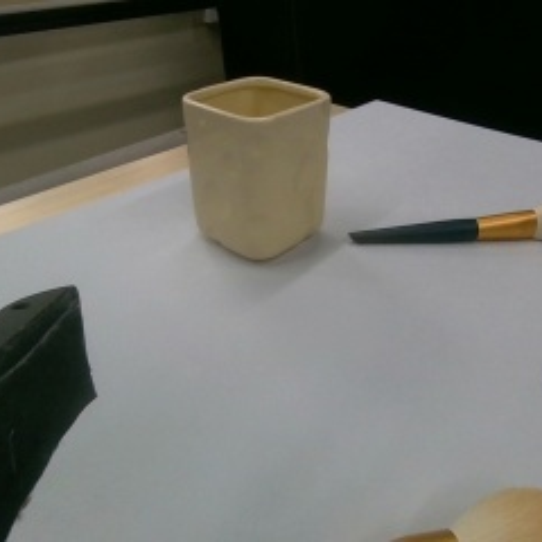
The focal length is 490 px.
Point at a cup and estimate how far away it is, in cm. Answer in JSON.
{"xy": [263, 202], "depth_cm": 32.3}
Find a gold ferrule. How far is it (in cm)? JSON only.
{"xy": [506, 226], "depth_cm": 37.3}
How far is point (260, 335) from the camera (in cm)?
29.7
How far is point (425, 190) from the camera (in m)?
0.454
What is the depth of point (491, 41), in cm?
93.5
